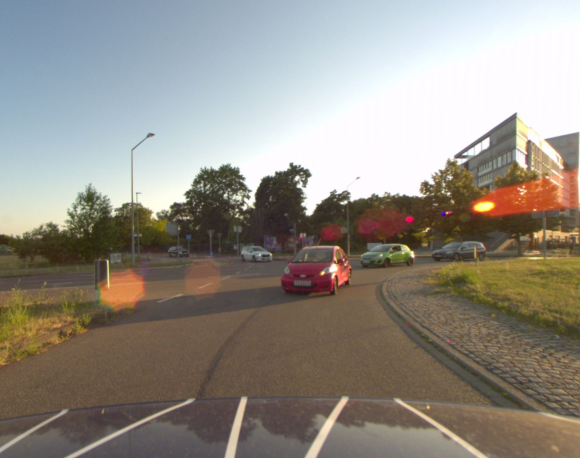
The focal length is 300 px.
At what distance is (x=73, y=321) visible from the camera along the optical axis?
17.8 ft

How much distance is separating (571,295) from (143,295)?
11.8m

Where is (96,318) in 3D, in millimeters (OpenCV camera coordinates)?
(-4112, 1882, 5668)

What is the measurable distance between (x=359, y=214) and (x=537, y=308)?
7531 centimetres

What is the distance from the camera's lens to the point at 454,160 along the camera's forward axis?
46.1 m

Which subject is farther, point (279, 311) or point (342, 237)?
point (342, 237)

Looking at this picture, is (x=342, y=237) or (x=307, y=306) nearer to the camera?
(x=307, y=306)

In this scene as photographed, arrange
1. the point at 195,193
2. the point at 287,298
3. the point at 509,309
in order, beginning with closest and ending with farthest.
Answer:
the point at 509,309, the point at 287,298, the point at 195,193

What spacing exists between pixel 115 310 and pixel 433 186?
47.4 m

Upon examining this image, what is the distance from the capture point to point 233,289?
10.9m

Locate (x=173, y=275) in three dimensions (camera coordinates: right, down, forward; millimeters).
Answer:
(-7066, 2758, 16891)

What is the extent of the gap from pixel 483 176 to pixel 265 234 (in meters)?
67.2

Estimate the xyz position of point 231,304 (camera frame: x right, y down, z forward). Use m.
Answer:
(-1.68, 2.13, 8.15)

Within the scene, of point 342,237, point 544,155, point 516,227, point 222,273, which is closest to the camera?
point 222,273

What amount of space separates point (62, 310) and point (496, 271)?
15763 millimetres

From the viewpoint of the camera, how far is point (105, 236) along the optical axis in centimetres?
2691

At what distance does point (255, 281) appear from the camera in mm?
13444

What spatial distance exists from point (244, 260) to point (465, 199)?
97.9 ft

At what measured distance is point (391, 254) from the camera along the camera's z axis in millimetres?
19595

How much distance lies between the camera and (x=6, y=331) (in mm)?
4399

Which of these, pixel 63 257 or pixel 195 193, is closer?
pixel 63 257

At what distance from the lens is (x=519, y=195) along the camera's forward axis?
44204 millimetres

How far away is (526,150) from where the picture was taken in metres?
78.6
